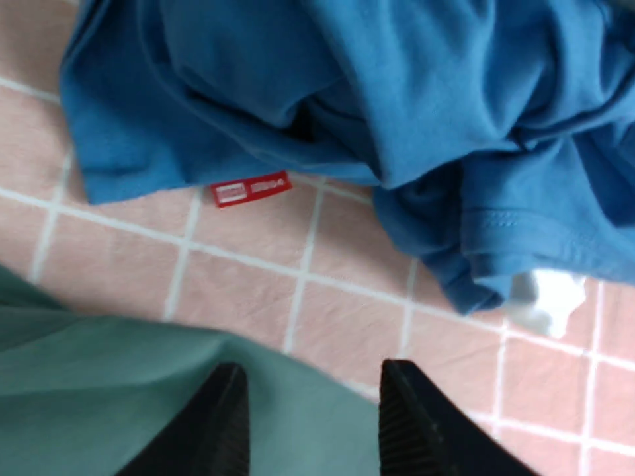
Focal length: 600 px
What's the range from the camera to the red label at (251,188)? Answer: 23 centimetres
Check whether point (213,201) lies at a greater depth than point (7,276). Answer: yes
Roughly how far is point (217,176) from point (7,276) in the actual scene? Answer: 8 centimetres
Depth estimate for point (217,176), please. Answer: 22 centimetres
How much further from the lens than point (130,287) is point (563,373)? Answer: 6 centimetres
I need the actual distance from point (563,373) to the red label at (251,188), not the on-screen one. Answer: 16 centimetres
